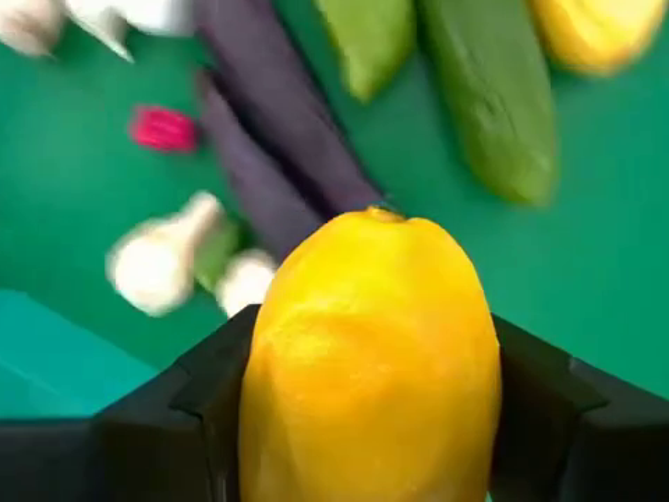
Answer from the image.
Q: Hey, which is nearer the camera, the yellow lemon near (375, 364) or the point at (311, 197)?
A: the yellow lemon near (375, 364)
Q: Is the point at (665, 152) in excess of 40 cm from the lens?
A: no
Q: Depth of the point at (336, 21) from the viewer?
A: about 8.0 in
